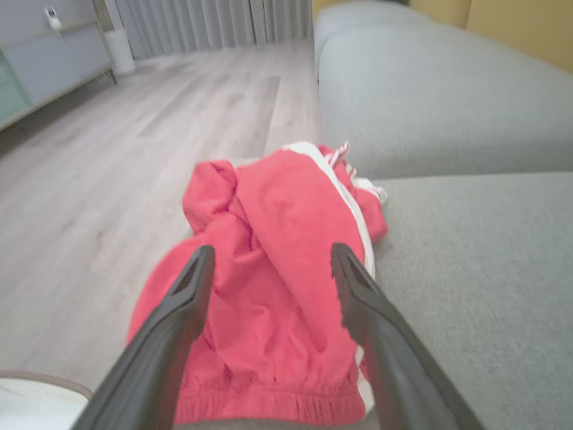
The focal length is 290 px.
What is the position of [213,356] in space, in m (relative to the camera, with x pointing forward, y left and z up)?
(0.197, 0.051, -0.099)

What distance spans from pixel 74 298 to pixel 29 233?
0.462 meters

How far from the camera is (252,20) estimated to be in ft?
10.521

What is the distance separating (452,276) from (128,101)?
8.066ft

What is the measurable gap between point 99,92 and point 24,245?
1.978 meters

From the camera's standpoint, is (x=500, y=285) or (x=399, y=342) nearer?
(x=399, y=342)

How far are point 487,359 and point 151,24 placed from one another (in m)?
4.115

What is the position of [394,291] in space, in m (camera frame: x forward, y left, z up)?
(0.238, -0.088, -0.062)

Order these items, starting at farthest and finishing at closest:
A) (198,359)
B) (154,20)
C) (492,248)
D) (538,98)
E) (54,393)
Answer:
1. (154,20)
2. (538,98)
3. (54,393)
4. (492,248)
5. (198,359)

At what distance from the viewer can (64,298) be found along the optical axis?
2.444 ft

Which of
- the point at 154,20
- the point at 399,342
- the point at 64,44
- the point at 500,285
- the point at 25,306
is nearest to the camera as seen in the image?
the point at 399,342

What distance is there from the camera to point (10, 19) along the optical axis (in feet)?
6.075

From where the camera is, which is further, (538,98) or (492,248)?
(538,98)

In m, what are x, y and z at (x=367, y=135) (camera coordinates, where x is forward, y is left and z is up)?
(0.565, -0.152, 0.149)

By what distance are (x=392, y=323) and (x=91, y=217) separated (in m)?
1.205

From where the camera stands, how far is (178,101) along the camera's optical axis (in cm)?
196.9

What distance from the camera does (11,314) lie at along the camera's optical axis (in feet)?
2.353

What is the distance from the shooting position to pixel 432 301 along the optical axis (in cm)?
22.8

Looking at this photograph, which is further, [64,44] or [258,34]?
[258,34]

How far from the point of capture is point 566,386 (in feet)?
0.564

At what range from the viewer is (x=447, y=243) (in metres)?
0.274

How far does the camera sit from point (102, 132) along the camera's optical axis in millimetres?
1668

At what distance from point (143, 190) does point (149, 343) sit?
47.29 inches
